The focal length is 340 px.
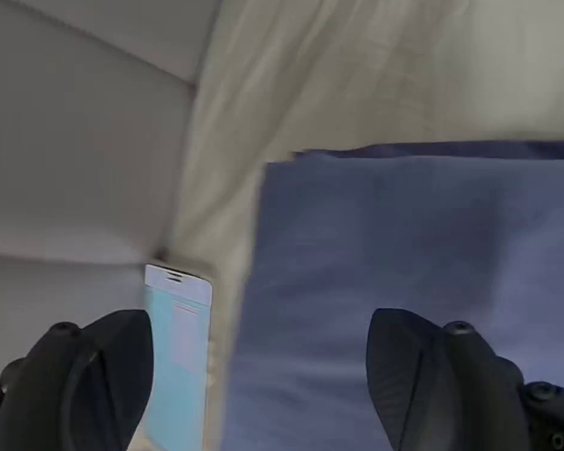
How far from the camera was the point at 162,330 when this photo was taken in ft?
0.960

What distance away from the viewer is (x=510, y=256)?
5.65 inches

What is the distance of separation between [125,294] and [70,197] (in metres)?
0.089

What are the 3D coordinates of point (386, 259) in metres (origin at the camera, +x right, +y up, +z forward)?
(0.057, -0.020, 0.184)

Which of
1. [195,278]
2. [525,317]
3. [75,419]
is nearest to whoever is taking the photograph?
[75,419]

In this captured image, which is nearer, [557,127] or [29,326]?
[557,127]

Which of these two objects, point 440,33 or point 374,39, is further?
point 374,39

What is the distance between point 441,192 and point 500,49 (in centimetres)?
9.4

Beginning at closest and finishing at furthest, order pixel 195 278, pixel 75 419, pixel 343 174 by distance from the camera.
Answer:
pixel 75 419 → pixel 343 174 → pixel 195 278

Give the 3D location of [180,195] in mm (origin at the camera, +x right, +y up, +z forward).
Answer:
(-86, 24, 280)

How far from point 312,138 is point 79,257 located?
18.8cm

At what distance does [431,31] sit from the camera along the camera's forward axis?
183 millimetres

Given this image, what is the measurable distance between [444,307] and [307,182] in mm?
112

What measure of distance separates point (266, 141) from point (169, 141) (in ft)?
0.259

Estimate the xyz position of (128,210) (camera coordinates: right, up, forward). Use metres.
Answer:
(-0.117, 0.009, 0.243)

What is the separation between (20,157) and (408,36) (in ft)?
0.877

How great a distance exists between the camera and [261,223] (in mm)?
241

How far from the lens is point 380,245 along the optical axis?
0.187m

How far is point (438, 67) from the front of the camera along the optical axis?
0.594 feet

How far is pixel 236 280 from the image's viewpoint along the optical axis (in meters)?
0.262

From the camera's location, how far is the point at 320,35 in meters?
0.239

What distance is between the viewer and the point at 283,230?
0.229 meters

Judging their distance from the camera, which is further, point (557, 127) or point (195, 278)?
point (195, 278)
